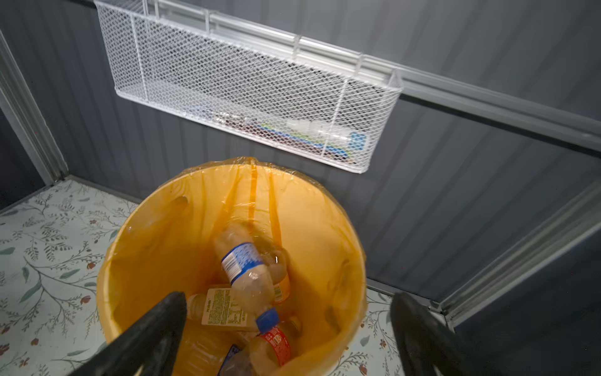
1. is the gripper right of the blue-labelled bottle at pixel (249,270)
Yes or no?
yes
